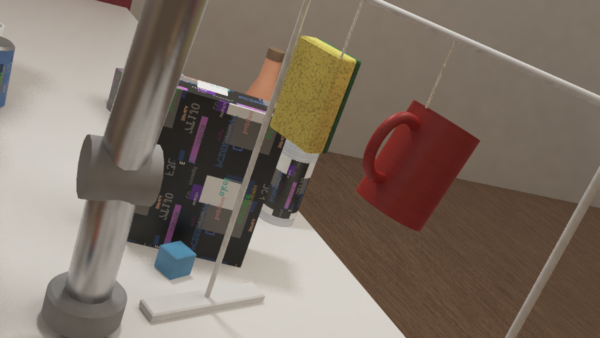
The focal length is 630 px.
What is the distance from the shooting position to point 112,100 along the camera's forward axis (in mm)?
1206

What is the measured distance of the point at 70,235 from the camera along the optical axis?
79.3 cm

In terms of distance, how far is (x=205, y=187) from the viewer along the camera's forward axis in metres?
0.805

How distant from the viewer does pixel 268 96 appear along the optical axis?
1.105 meters

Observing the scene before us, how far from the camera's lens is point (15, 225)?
77.2 cm

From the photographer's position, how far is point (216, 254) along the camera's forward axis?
84.5cm

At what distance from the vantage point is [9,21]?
1527 mm

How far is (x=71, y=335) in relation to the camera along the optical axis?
0.623 m

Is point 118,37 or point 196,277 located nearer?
point 196,277

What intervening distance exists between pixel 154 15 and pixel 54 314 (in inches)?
12.45

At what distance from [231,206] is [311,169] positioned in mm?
208

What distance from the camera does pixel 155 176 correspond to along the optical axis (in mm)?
589

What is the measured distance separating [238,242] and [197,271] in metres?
0.066

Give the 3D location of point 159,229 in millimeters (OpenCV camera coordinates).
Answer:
(-183, 78, 820)

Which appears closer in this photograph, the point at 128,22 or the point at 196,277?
the point at 196,277

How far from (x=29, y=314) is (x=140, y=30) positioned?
323mm

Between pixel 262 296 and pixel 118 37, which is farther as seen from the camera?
pixel 118 37

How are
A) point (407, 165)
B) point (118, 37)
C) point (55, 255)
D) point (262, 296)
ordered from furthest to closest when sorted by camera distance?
point (118, 37) > point (262, 296) > point (55, 255) > point (407, 165)

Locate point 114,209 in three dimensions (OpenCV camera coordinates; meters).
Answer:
(-0.174, 0.038, 0.594)

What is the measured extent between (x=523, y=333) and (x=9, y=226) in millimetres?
2345

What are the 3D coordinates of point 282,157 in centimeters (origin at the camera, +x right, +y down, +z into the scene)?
(-2.6, -1.8, 97.8)

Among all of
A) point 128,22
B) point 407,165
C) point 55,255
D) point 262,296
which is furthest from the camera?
point 128,22

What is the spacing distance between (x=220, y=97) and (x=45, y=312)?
1.024 feet
